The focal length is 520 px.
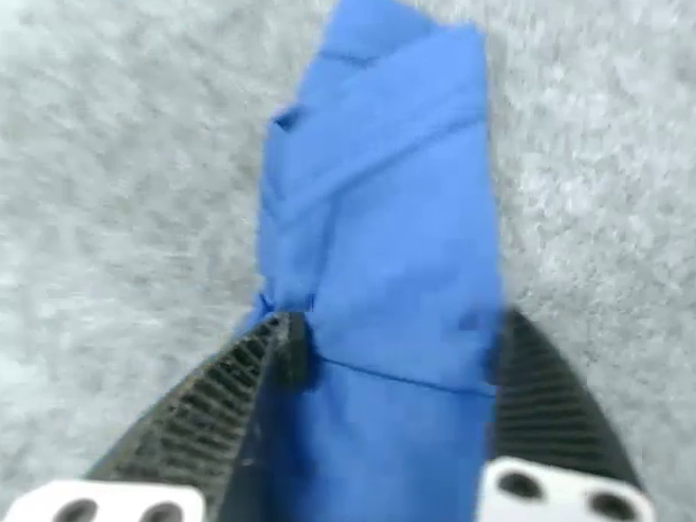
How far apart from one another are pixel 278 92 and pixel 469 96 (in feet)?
0.18

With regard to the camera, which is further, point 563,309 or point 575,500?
point 563,309

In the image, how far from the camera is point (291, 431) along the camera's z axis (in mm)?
127

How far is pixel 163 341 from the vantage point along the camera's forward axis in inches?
6.00

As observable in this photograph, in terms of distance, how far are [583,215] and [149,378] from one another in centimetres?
12.9

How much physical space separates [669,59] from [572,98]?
0.080 feet

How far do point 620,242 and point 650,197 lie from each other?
0.52 inches

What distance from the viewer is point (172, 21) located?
14.9 cm

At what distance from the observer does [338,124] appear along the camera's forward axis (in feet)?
0.41

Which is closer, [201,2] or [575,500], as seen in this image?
[575,500]

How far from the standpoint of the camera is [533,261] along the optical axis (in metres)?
0.14

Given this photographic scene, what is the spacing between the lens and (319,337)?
0.13 metres

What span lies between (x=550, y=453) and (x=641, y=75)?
9.8cm

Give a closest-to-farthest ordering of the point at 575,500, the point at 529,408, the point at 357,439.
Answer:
the point at 575,500
the point at 529,408
the point at 357,439

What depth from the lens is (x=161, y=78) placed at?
0.15 m

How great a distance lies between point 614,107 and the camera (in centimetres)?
13.1

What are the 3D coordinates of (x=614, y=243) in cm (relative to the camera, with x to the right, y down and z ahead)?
(6.7, -0.4, 13.3)

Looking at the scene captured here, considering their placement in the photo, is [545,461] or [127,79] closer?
[545,461]

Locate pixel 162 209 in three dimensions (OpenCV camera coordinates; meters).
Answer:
(-0.054, -0.015, 0.150)

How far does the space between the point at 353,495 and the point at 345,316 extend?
0.04 meters

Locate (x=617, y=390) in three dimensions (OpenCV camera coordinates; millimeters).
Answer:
(69, 33, 136)

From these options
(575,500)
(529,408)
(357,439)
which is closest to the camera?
(575,500)

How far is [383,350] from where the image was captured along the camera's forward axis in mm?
125
